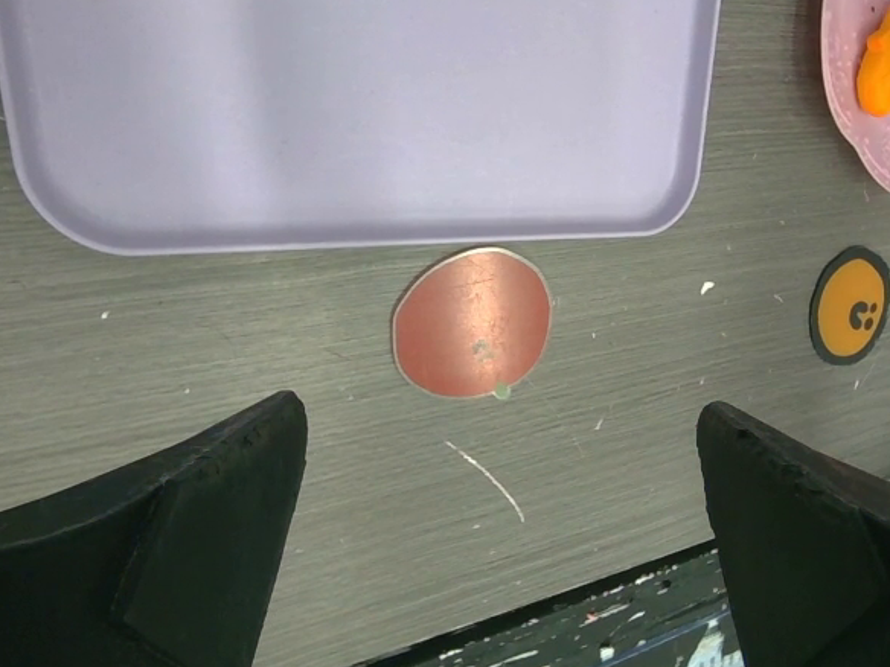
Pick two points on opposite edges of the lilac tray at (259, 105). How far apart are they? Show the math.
Real size ≈ 30.9 cm
Edge pixels: (5, 108), (704, 108)
Size in the image = 704 − 5 = 699 px
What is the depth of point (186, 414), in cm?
28.9
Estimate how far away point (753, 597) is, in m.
0.114
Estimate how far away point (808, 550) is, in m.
0.093
